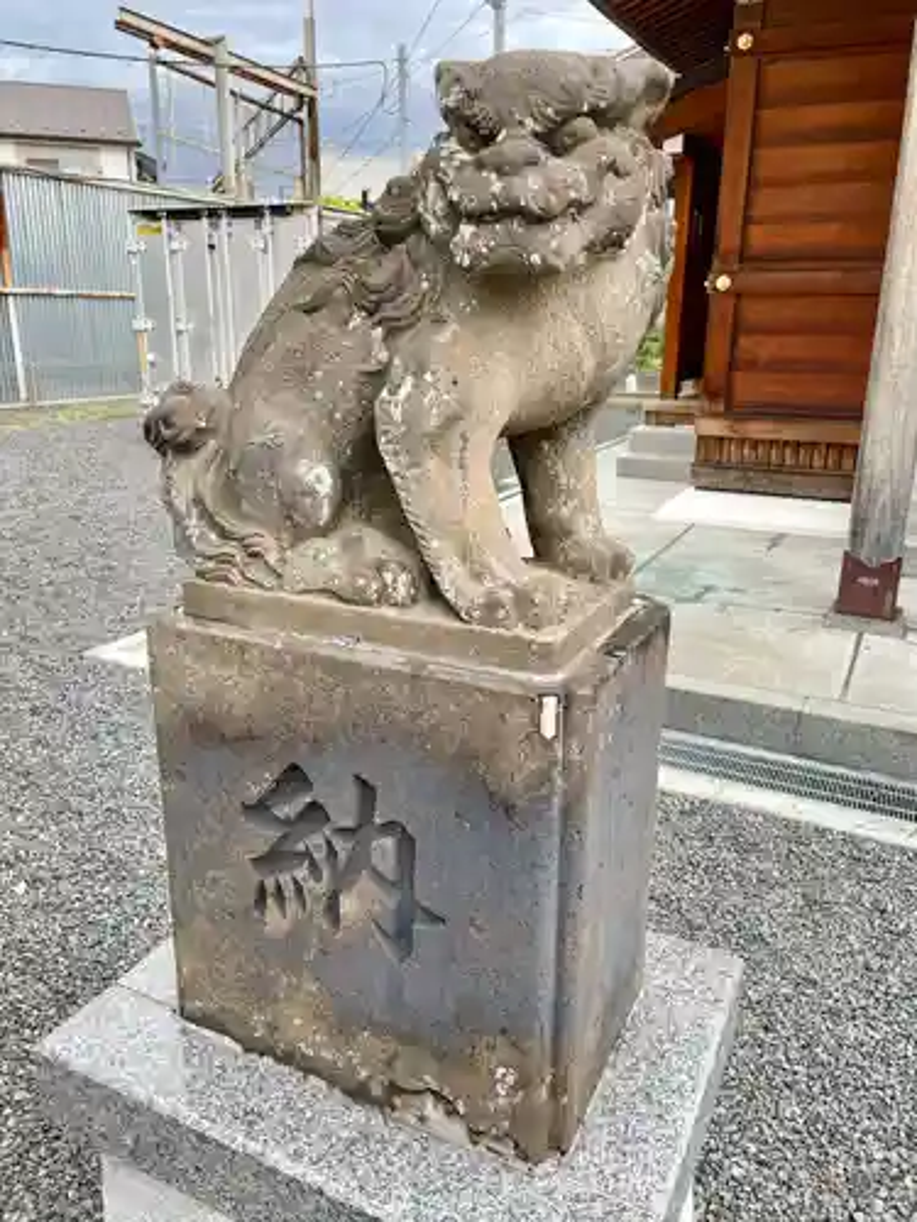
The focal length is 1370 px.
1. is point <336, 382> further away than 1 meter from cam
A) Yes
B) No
A
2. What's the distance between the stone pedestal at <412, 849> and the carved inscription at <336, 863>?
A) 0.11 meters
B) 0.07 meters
A
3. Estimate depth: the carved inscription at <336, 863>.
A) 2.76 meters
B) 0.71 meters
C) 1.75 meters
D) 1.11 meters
C
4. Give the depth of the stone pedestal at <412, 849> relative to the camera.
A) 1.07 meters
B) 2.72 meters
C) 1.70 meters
C
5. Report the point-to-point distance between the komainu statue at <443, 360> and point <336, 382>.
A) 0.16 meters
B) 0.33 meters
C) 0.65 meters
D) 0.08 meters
A
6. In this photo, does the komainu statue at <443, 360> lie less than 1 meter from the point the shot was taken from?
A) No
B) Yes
A
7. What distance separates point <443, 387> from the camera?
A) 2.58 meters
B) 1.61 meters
B
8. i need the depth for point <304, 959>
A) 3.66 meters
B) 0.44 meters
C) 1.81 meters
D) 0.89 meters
C
